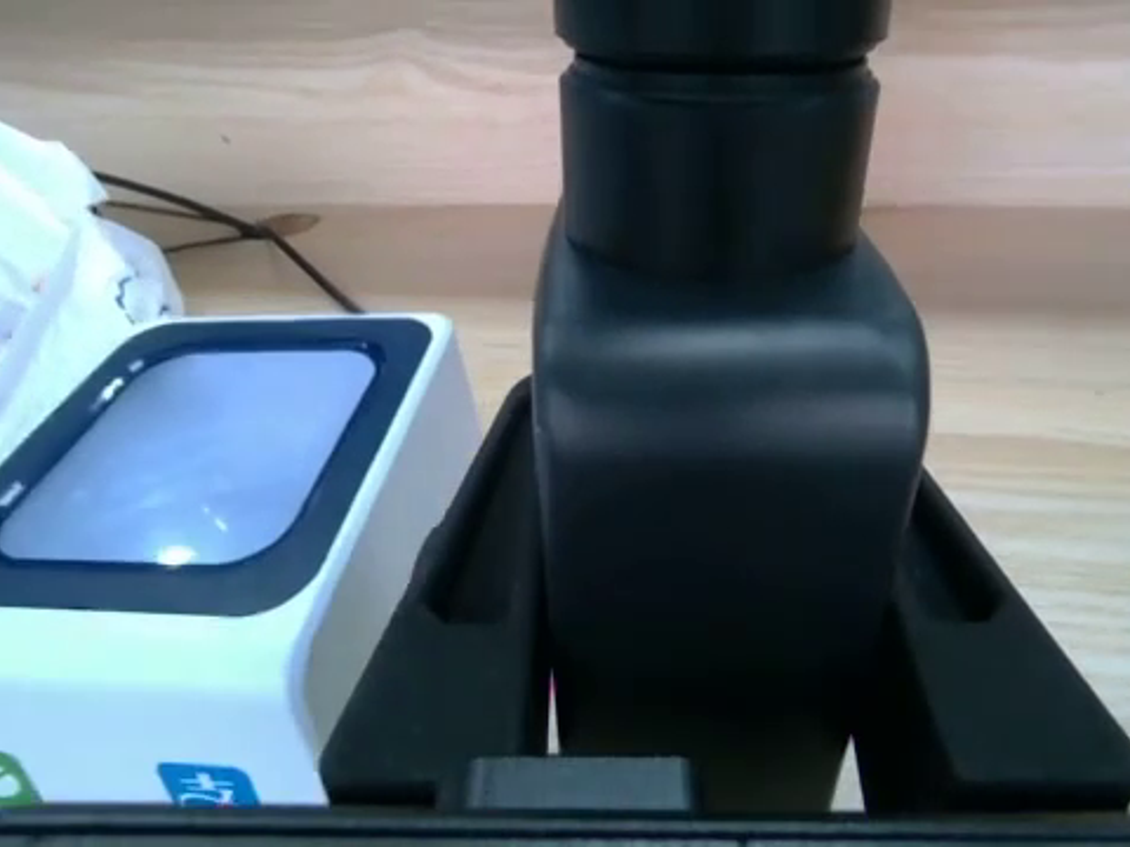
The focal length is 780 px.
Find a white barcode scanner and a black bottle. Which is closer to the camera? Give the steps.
White barcode scanner: pixel (140, 603), depth ≈ 13.3 cm
Black bottle: pixel (735, 398), depth ≈ 6.7 cm
Depths: 6.7 < 13.3
Closer: black bottle
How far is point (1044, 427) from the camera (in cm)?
25.0
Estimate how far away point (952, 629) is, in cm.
8.0
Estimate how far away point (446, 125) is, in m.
0.463
